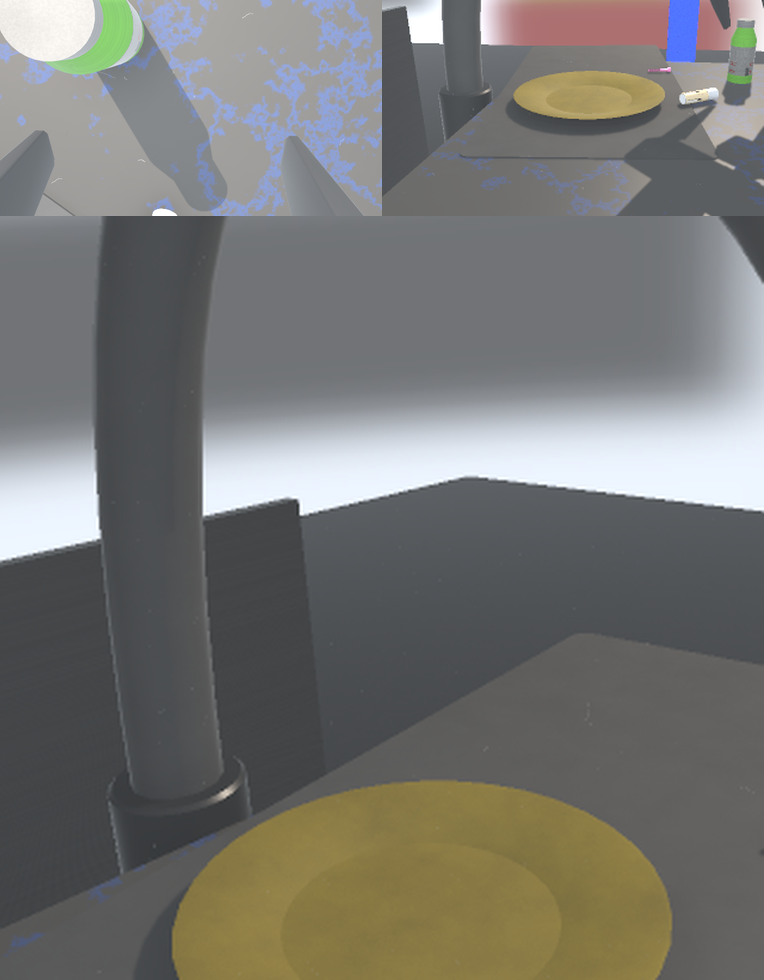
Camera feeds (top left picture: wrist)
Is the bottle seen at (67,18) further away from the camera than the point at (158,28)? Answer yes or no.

No.

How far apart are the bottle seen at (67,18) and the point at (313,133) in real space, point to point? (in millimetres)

approx 191mm

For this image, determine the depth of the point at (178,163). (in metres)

It's 0.229m away.

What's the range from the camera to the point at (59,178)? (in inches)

That's 8.9in.

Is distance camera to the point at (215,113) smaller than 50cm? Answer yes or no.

Yes.

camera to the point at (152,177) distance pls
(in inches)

It's 9.0in away.

